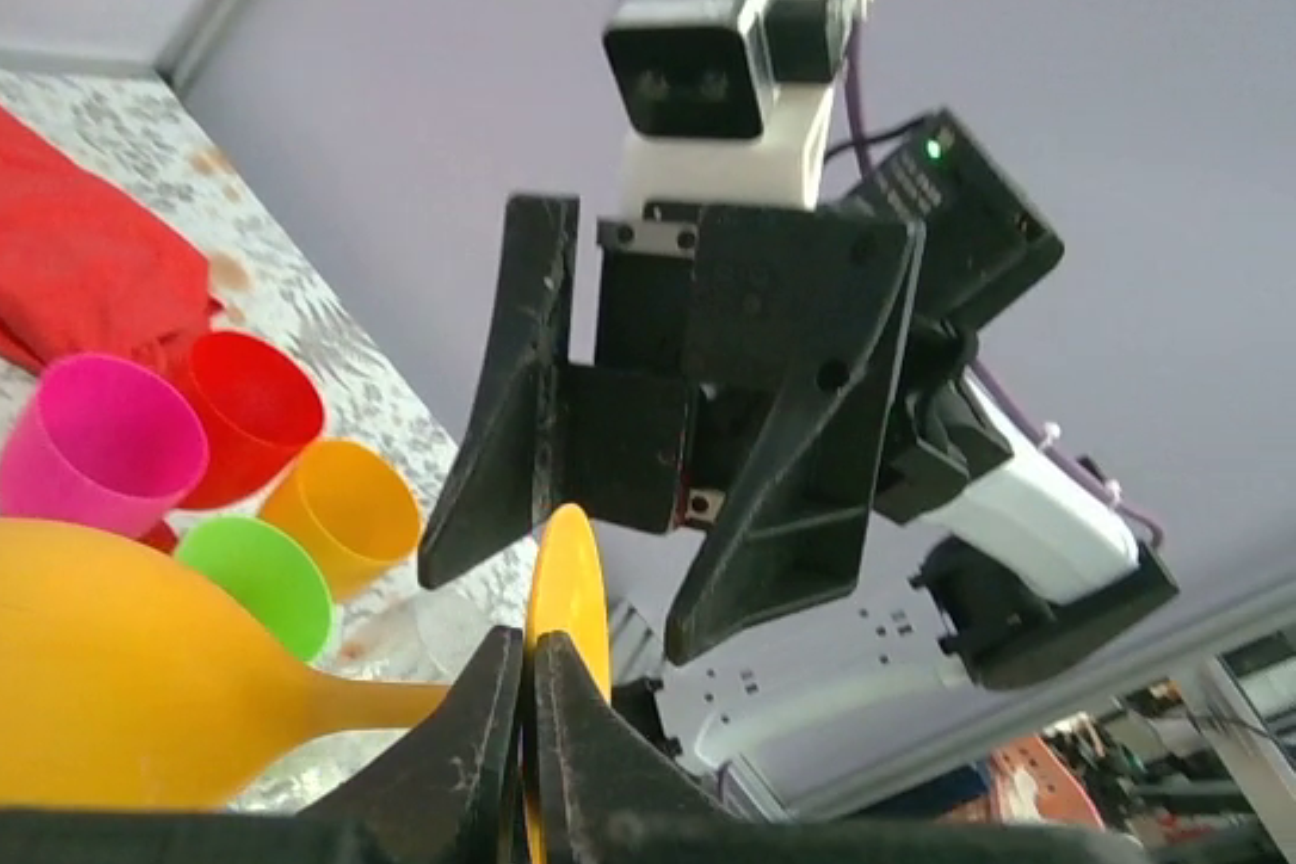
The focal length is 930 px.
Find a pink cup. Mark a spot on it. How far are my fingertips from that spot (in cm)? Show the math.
Where the fingertips would meet: pixel (514, 637), depth ≈ 14.9 cm
Pink cup: pixel (106, 449), depth ≈ 47.8 cm
Ahead = object depth - fingertip depth = 47.8 - 14.9 = 32.9 cm
Right of the fingertips ≈ -22.0 cm
Down from the fingertips ≈ -5.6 cm
Distance = √(ahead² + right² + down²) = √(32.9² + (-22.0)² + (-5.6)²) = 40.0 cm
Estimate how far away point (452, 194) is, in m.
0.92
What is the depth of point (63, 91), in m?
0.80
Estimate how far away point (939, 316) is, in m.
0.32
